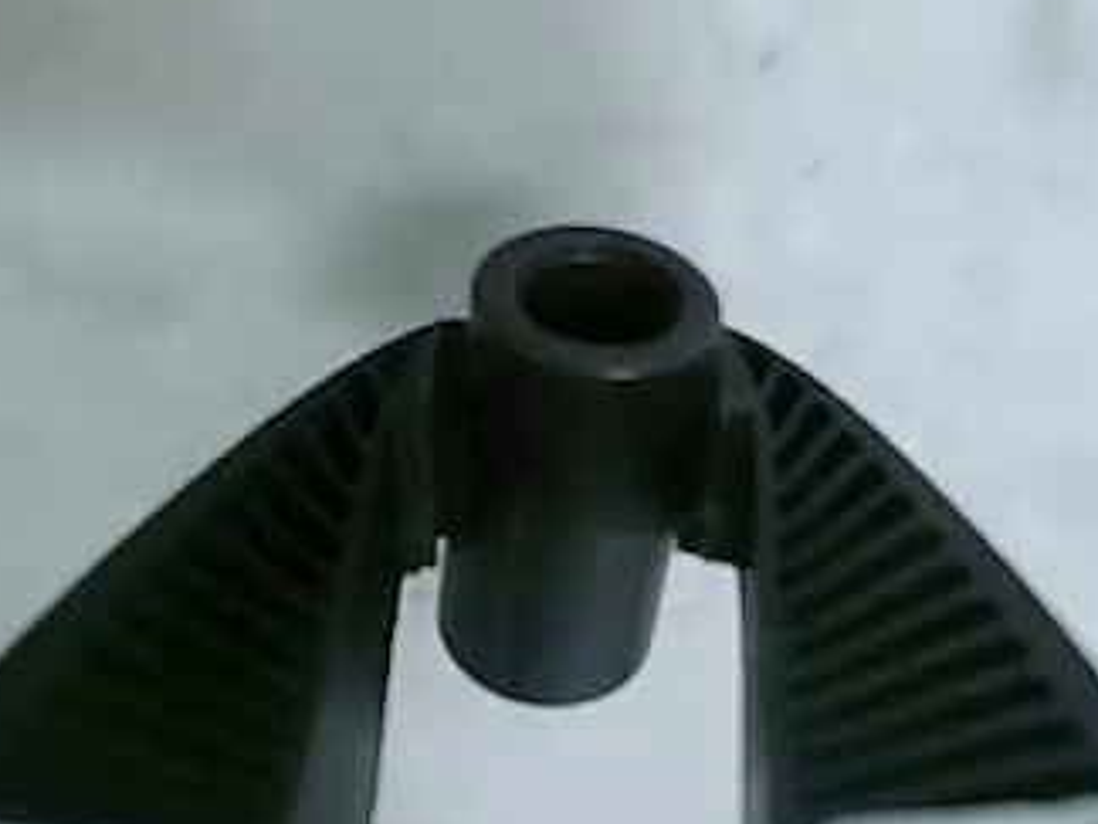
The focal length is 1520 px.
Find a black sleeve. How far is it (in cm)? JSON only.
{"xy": [567, 574], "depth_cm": 12.1}
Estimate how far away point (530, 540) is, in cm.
12.0
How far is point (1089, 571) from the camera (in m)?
0.155
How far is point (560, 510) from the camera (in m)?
0.117
